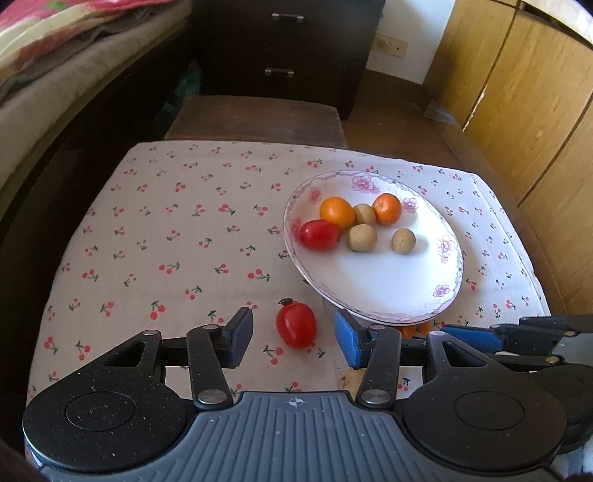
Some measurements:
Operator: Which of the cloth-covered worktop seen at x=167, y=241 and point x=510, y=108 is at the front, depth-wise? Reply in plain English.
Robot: Pretty sure it's the cloth-covered worktop seen at x=167, y=241.
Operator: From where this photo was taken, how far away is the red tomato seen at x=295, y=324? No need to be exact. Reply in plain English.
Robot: The red tomato seen at x=295, y=324 sits about 0.20 m away.
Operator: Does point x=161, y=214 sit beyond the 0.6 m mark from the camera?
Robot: no
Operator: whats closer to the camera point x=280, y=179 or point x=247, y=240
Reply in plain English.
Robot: Point x=247, y=240 is closer.
